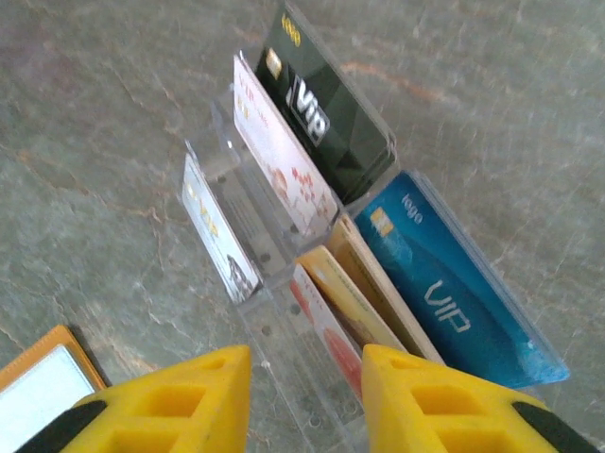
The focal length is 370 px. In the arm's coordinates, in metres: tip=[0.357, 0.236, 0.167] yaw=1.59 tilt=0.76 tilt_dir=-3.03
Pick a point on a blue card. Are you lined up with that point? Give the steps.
Blue card: pixel (463, 304)
Where the gripper would land if it went straight down: (325, 349)
Gap right in the image: about 0.054 m
Gap up in the image: about 0.018 m
Image right, in the arm's axes = (cos(yaw), sin(yaw)) = (cos(1.59), sin(1.59)) = (-0.019, 1.000)
Image up, in the arm's axes = (-sin(yaw), cos(yaw)) = (-1.000, -0.019)
Move = gap right * image right + gap up * image up = 0.054 * (-0.019, 1.000) + 0.018 * (-1.000, -0.019) = (-0.019, 0.054) m
Target = tip + move = (0.357, 0.236) + (-0.019, 0.054) = (0.338, 0.290) m
Length of the move = sqrt((-0.019)^2 + 0.054^2) = 0.057 m
Lined up (within 0.02 m)? 0.057 >= 0.02, so no
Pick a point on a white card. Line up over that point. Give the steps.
White card: pixel (293, 175)
Where the gripper would land if it went straight down: (325, 349)
Gap right in the image: about -0.012 m
Gap up in the image: about 0.082 m
Image right, in the arm's axes = (cos(yaw), sin(yaw)) = (cos(1.59), sin(1.59)) = (-0.019, 1.000)
Image up, in the arm's axes = (-sin(yaw), cos(yaw)) = (-1.000, -0.019)
Move = gap right * image right + gap up * image up = -0.012 * (-0.019, 1.000) + 0.082 * (-1.000, -0.019) = (-0.082, -0.014) m
Target = tip + move = (0.357, 0.236) + (-0.082, -0.014) = (0.275, 0.222) m
Length of the move = sqrt((-0.082)^2 + (-0.014)^2) = 0.083 m
Lined up already (within 0.02 m)? 0.083 >= 0.02, so no
